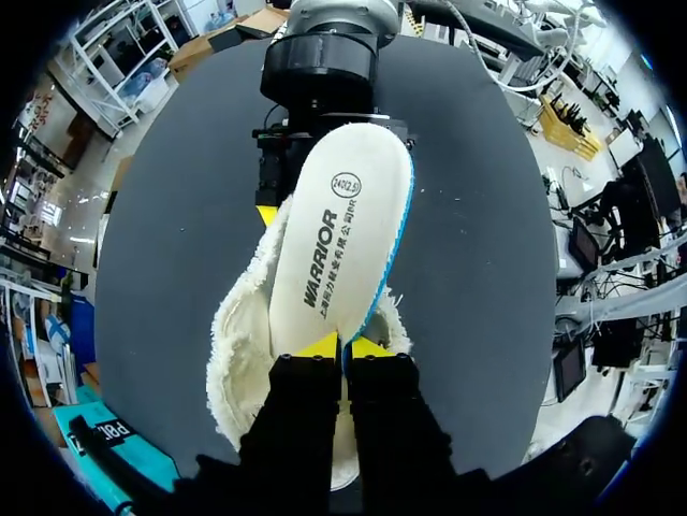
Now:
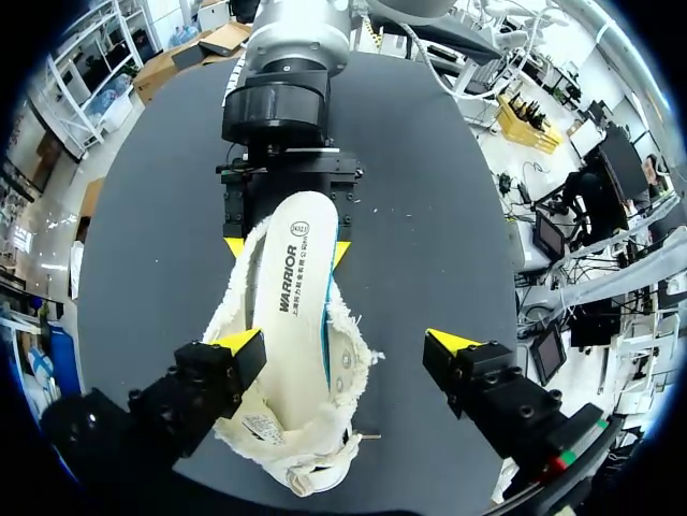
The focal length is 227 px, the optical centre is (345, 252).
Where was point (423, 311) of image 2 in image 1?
[465, 309]
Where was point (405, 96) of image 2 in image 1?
[452, 81]
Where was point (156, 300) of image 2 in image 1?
[177, 273]
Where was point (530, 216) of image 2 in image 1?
[567, 222]
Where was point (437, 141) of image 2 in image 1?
[486, 129]
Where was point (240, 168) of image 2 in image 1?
[280, 131]
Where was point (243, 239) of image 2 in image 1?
[276, 207]
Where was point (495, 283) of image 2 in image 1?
[538, 286]
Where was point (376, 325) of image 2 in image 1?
[414, 319]
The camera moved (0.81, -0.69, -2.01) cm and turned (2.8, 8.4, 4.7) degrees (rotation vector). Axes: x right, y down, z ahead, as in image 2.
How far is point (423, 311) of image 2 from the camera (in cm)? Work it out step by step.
In image 1: (465, 309)
Lens distortion: too large to triangulate
Estimated depth ≈ 21.8 cm
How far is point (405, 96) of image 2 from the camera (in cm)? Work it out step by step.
In image 1: (452, 81)
Lens distortion: too large to triangulate
Estimated depth ≈ 31.7 cm
